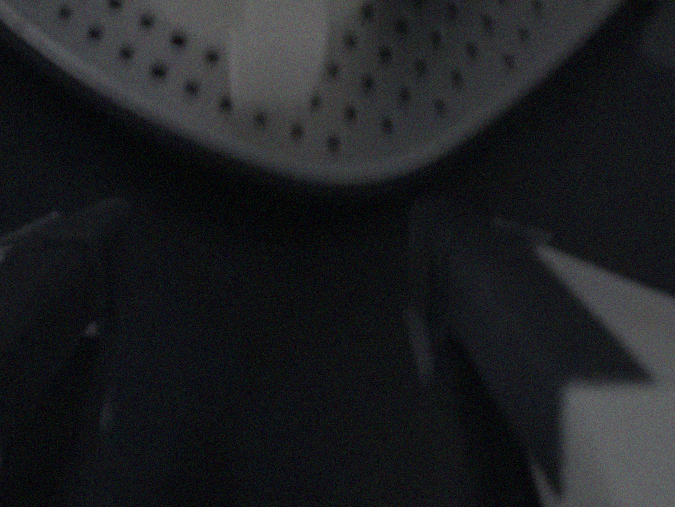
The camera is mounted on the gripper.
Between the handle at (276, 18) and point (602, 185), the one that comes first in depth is the handle at (276, 18).
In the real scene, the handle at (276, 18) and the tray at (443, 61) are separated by 87 millimetres, point to point.
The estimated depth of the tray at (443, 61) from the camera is 273 millimetres.
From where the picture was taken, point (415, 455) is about 287 millimetres away.
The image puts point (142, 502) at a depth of 275 millimetres.
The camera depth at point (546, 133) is 310 millimetres.
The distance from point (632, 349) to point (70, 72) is 208 millimetres.
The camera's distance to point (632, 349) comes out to 77 millimetres.
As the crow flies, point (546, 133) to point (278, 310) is 90 millimetres.
